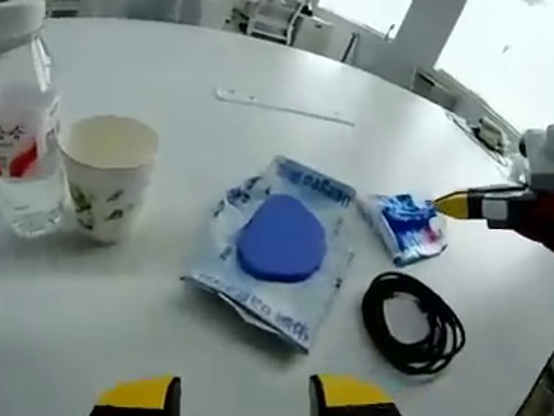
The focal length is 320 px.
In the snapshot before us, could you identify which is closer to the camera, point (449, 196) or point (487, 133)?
point (449, 196)

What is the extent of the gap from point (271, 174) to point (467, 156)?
2.812 ft

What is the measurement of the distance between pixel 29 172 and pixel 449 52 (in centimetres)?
317.5

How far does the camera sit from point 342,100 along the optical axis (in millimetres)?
721

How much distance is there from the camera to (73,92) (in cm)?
36.7

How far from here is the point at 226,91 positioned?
51.6 cm

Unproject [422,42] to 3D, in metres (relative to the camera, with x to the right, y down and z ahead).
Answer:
(1.444, -1.629, 2.584)

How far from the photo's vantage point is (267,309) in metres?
0.209

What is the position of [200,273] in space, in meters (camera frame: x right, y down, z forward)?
(-0.052, 0.045, 0.212)

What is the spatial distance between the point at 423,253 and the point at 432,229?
64mm

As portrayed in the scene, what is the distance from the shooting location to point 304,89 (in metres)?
0.677

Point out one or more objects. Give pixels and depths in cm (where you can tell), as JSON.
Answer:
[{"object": "thin white strip", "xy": [282, 106], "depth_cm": 54.7}, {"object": "water bottle", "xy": [20, 121]}, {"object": "paper cup", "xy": [107, 175], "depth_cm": 17.2}, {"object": "coiled black cable", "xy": [413, 321]}, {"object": "small blue tissue pack", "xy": [405, 223], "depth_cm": 36.5}, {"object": "white round tabletop", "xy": [252, 61], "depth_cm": 72.5}]

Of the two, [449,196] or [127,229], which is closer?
[127,229]

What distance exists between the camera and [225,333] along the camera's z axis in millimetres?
204

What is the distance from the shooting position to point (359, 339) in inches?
9.44

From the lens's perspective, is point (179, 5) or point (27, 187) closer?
point (27, 187)

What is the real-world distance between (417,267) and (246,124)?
297 millimetres

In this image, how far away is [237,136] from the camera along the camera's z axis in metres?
0.408
